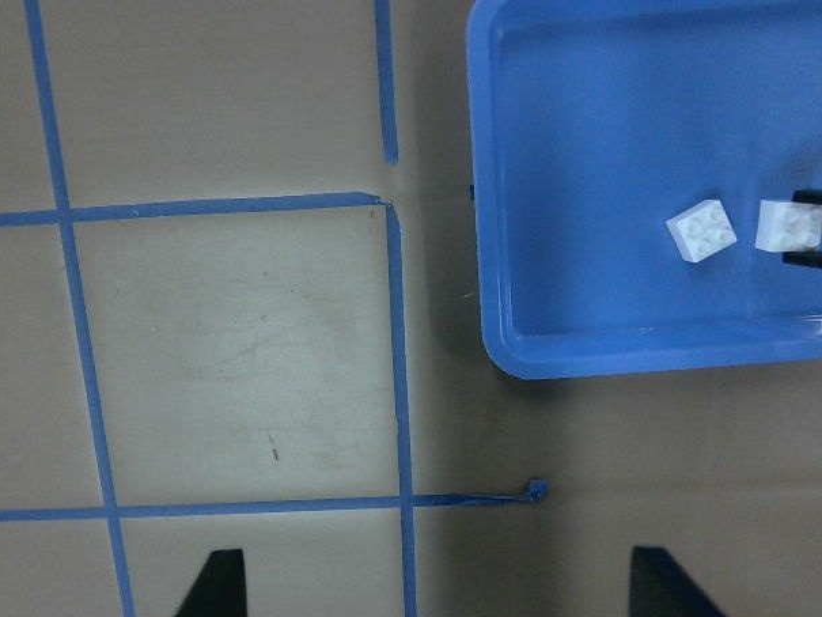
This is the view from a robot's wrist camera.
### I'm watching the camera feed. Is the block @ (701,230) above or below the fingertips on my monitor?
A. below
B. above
B

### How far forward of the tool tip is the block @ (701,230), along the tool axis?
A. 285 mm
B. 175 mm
A

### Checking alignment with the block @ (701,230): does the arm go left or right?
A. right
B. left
A

